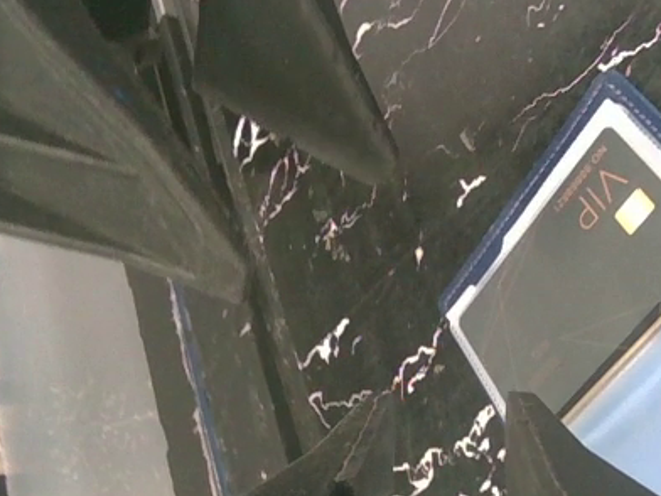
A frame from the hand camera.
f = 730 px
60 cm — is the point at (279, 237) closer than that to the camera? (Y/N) Y
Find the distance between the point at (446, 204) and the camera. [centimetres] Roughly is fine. 27 cm
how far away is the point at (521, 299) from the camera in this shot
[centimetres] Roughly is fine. 23 cm
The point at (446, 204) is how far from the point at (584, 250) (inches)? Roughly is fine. 3 in
